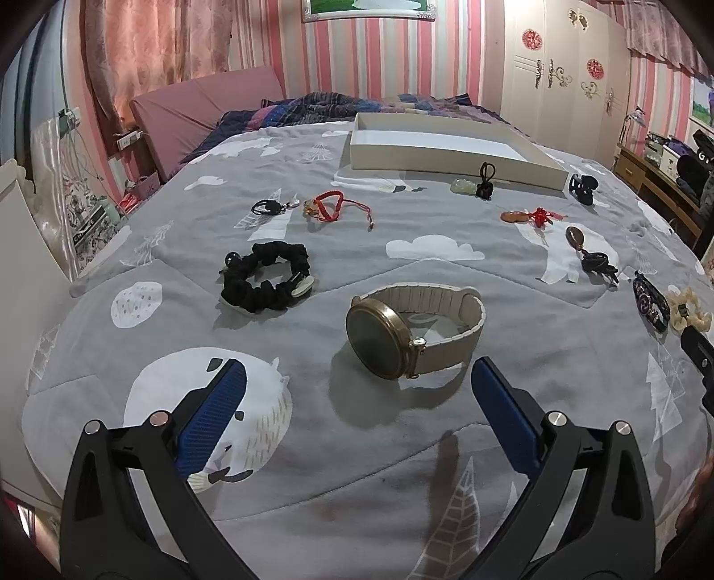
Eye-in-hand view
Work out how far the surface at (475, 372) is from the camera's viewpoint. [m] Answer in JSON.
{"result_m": 0.104}

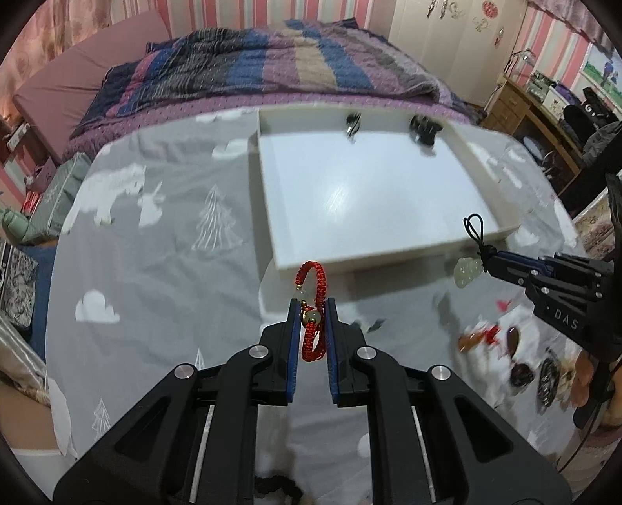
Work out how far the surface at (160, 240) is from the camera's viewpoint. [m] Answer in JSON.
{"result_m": 0.223}

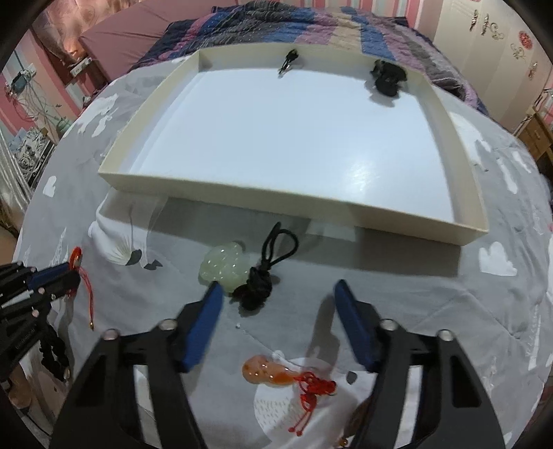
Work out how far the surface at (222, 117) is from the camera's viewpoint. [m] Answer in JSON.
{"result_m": 0.191}

